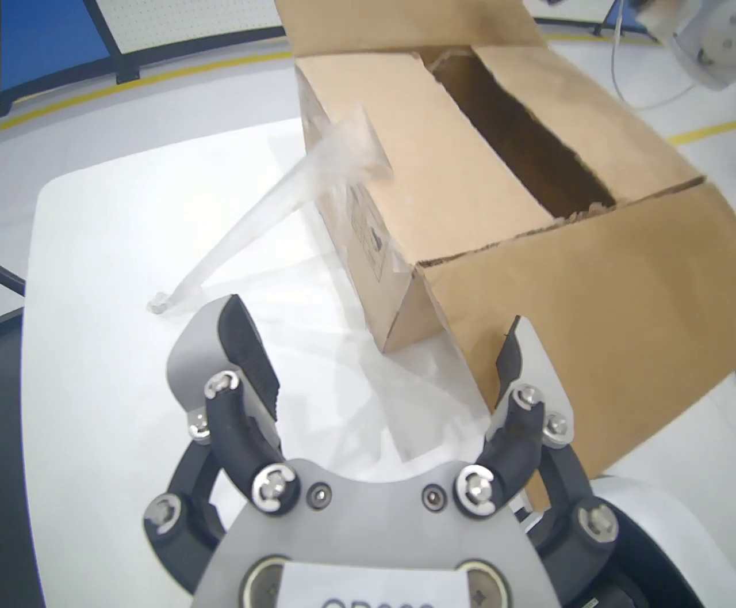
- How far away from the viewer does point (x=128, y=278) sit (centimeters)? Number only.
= 29.5
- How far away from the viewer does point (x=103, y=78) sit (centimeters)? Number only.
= 147.5
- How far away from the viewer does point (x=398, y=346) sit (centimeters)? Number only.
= 27.1
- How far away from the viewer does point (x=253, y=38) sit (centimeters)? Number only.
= 167.8
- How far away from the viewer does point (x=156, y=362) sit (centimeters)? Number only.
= 25.9
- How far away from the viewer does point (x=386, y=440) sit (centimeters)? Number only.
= 24.7
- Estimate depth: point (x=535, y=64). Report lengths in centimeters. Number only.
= 27.5
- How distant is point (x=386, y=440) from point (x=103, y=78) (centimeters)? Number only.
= 253.0
